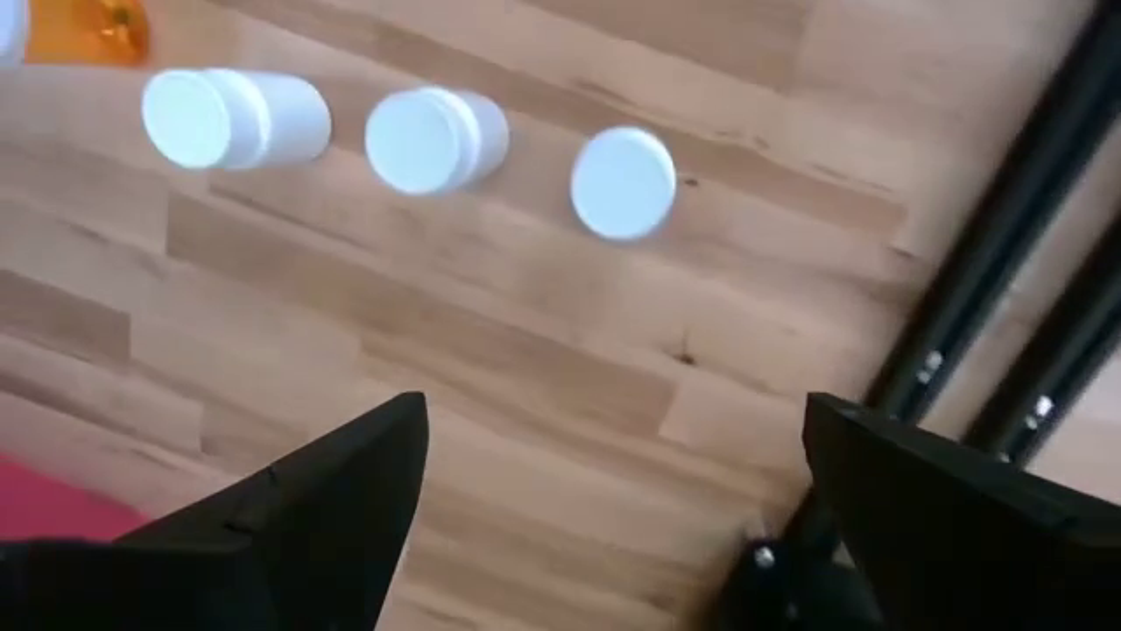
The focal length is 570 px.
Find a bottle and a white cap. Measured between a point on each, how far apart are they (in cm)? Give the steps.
Bottle: at (56, 32), depth: about 23.0 cm
White cap: at (624, 176), depth: about 19.7 cm
Offset across the image: about 23.8 cm
Depth offset = 23.0 - 19.7 = 3.3 cm
Total distance = sqrt(offset across the image^2 + depth offset^2) = sqrt(23.8^2 + 3.3^2) = 24.0 cm
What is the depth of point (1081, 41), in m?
0.22
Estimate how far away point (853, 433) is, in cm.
9.0
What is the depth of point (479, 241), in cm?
28.5
